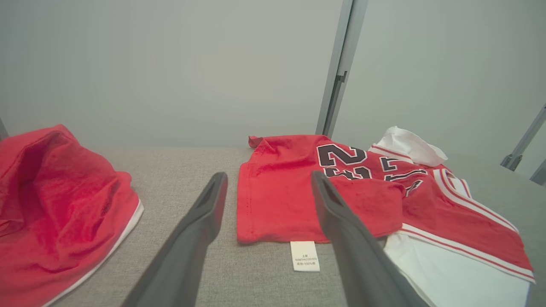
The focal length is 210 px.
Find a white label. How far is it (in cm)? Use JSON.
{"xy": [304, 250], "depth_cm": 21.2}
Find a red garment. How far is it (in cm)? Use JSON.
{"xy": [69, 199], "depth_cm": 20.7}
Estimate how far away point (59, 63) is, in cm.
50.9
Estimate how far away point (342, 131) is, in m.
0.78
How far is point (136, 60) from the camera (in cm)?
54.2
